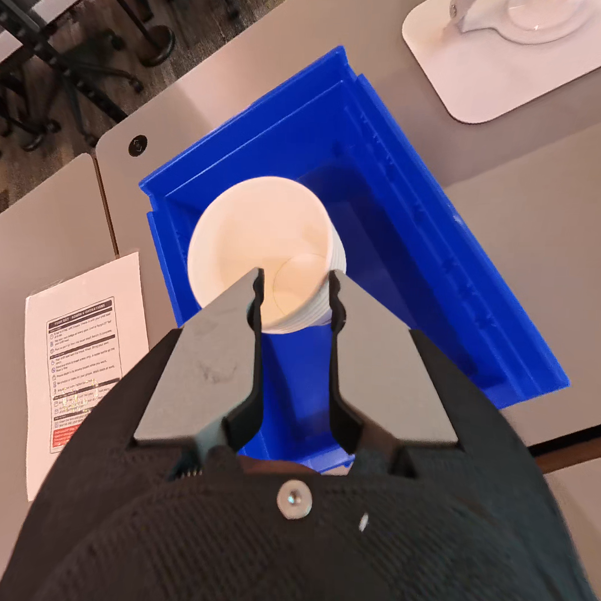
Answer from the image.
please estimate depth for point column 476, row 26 11.6 inches
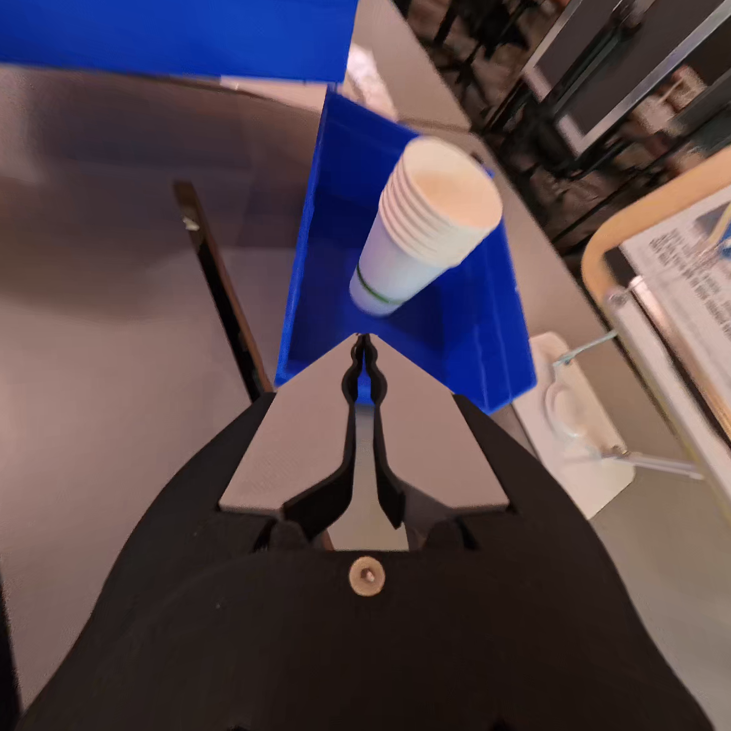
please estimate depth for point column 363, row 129 13.1 inches
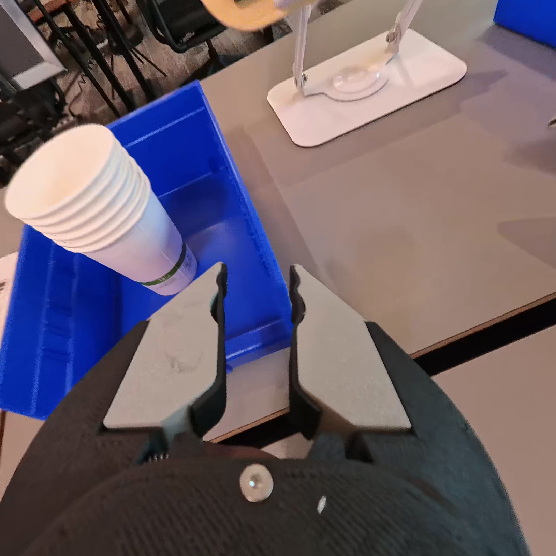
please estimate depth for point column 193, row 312 3.7 inches
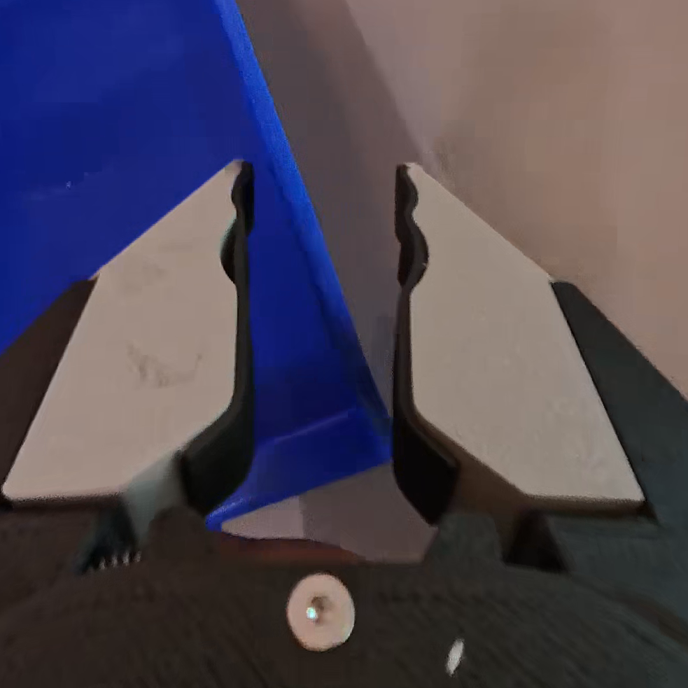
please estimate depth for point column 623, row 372 3.2 inches
